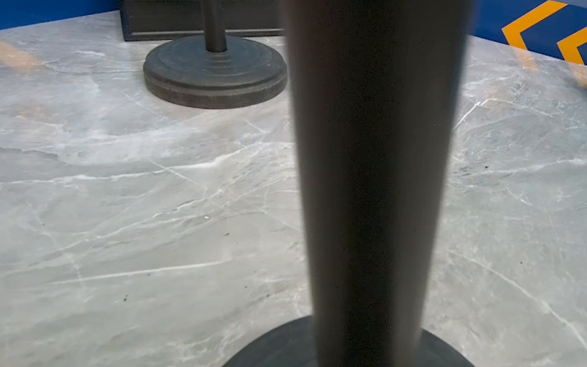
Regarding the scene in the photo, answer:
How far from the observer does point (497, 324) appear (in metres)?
0.150

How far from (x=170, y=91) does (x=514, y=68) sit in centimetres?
36.2

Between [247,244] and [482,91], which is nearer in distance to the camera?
[247,244]

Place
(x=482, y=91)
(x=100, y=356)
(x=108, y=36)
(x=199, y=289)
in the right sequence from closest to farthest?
(x=100, y=356) → (x=199, y=289) → (x=482, y=91) → (x=108, y=36)

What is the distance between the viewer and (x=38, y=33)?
1.352ft

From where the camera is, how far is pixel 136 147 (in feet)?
0.847

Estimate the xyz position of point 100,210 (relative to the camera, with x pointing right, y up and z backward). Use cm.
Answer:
(-9.3, -1.3, -21.2)

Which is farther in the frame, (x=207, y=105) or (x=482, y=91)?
(x=482, y=91)

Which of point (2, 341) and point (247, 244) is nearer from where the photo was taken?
point (2, 341)

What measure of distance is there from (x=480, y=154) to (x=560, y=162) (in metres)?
0.062

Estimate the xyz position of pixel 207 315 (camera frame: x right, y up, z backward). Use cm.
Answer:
(-3.3, -5.0, -16.1)

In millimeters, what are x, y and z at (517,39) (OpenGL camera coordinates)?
(347, 209, -535)

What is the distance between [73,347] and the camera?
0.153m

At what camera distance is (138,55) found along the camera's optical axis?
1.242 feet

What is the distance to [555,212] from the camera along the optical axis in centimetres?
20.7

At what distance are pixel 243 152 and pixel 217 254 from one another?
8.5cm

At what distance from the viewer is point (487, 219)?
0.666 ft

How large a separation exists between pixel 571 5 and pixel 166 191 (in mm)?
573

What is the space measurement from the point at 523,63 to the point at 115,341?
1.553ft

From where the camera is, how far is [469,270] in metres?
0.175

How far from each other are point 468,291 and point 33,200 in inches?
8.62

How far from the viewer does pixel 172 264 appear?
183 millimetres

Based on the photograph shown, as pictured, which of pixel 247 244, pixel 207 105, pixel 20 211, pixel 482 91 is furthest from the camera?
pixel 482 91
